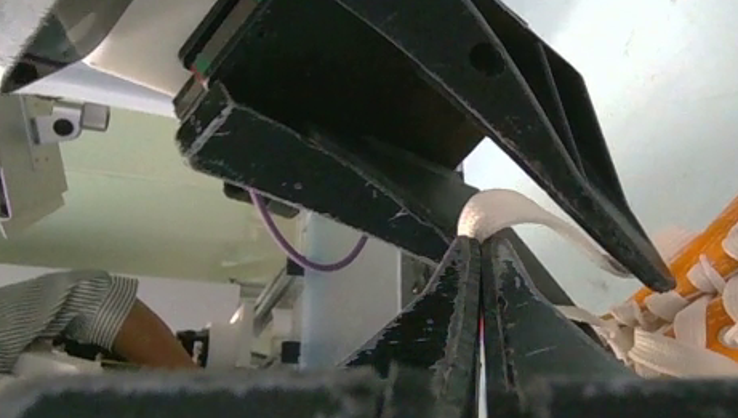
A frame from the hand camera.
Check the photo: how much farther is point (93, 178) than point (485, 298), in meters?
1.849
Depth reading at point (621, 37), in meters?
0.355
Please determine how far apart point (474, 274) and point (485, 298) are. Answer in meters.
0.010
So how far away from us is point (112, 160) in this picture, in meters?
1.889
